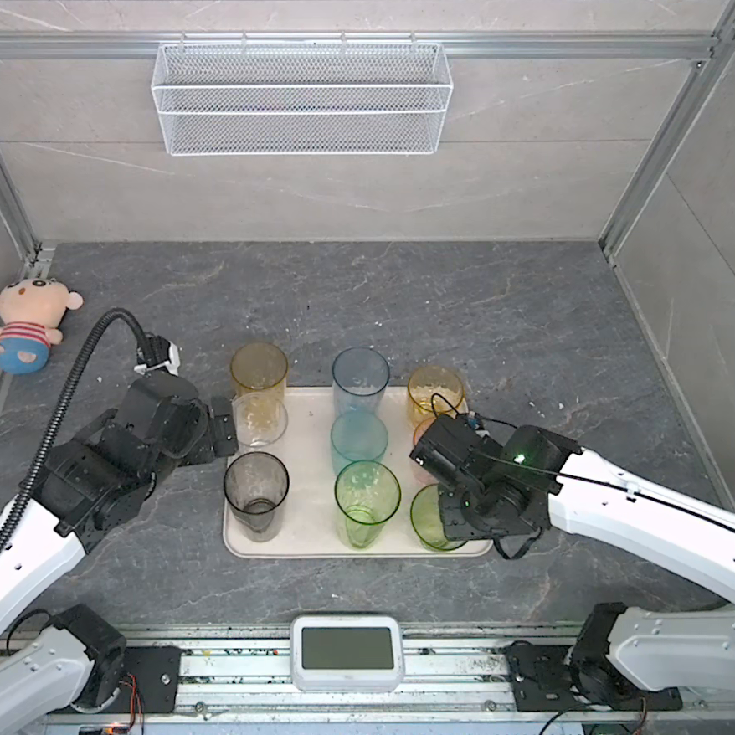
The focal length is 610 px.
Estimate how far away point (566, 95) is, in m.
1.021
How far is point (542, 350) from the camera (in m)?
1.078
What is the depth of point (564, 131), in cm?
107.6
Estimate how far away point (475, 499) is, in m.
0.638
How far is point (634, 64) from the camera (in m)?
0.985
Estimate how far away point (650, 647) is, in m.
0.593
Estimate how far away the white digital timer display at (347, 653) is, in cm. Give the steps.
Actual span ≈ 13.5 cm
Opposite edges: (291, 653), (403, 653)
Span in pixels = 403 - 291 = 112 px
Distance from the camera = focal length * actual span / span in pixels = 610 * 13.5 / 112 = 73.5 cm
